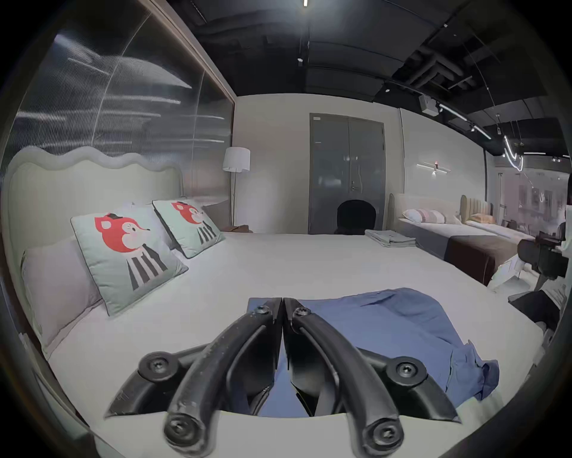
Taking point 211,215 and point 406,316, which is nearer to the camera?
point 406,316

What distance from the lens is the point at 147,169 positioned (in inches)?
35.67

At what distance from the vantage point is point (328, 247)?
1.02 meters

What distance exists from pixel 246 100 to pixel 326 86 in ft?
4.87

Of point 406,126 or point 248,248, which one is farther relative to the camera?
point 406,126

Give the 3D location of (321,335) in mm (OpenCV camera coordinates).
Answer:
(16, 49, 67)

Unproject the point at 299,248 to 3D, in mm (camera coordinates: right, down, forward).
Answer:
(75, 121, 1006)

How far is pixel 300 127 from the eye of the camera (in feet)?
8.57

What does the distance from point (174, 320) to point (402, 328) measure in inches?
24.68

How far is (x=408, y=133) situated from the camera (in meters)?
2.47

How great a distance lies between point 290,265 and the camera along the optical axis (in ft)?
2.55

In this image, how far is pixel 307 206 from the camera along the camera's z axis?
2.88 meters

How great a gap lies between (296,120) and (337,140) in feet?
2.64

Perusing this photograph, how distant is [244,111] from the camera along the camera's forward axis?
2.58m

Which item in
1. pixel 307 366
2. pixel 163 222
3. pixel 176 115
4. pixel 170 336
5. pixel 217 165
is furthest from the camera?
pixel 217 165

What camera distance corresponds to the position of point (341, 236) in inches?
51.05

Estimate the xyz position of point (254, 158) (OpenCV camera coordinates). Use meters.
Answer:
(-0.551, -1.210, 2.746)

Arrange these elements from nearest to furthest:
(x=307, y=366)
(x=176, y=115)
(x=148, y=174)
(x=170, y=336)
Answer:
(x=307, y=366) → (x=170, y=336) → (x=148, y=174) → (x=176, y=115)

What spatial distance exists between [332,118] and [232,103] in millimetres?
1855

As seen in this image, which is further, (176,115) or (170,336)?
(176,115)

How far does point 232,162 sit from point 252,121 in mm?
1247

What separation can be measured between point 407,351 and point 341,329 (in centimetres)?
18.2

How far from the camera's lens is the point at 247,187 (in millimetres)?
2847
